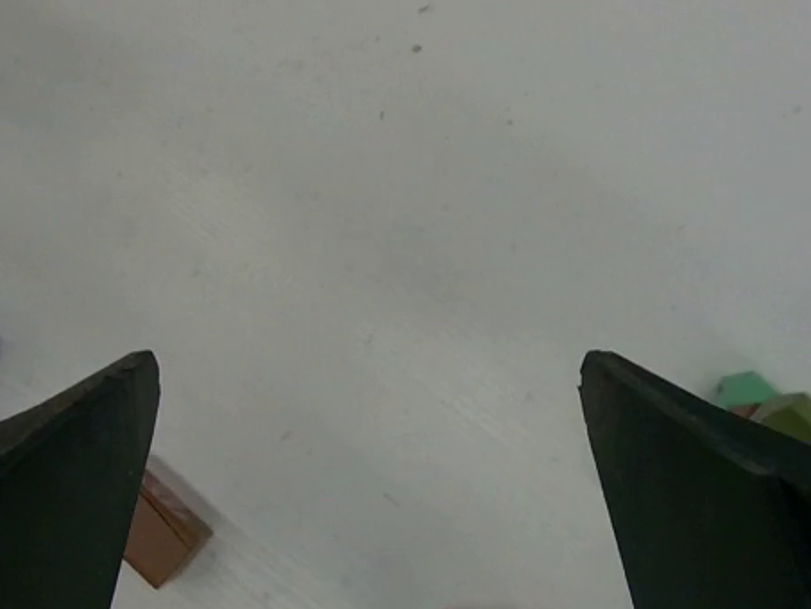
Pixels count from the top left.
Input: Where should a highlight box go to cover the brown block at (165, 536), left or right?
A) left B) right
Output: A
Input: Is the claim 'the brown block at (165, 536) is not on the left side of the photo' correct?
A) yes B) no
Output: B
